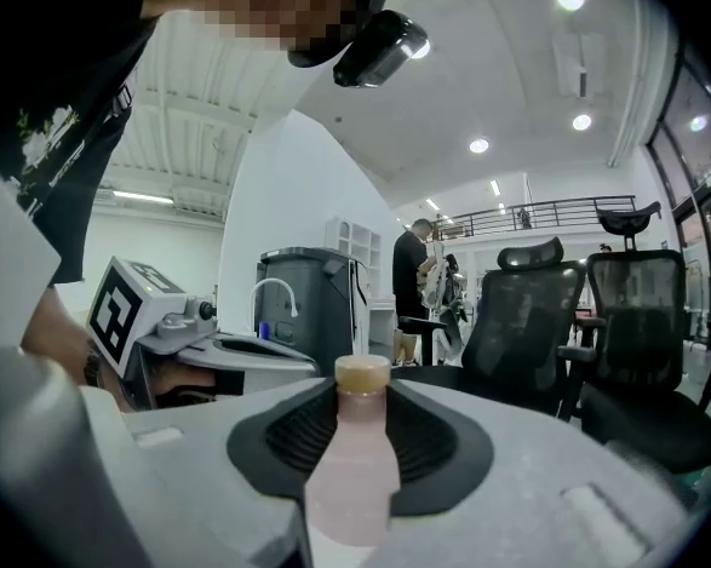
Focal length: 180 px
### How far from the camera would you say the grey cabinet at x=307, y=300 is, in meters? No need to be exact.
Approximately 1.02 meters

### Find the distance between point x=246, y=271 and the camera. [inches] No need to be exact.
Approximately 46 inches

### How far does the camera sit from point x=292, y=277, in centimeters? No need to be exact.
Approximately 108 centimeters

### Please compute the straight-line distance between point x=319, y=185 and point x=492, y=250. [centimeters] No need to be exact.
Approximately 510 centimeters

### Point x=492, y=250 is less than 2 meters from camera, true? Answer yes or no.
No

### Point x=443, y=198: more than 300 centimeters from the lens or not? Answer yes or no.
Yes

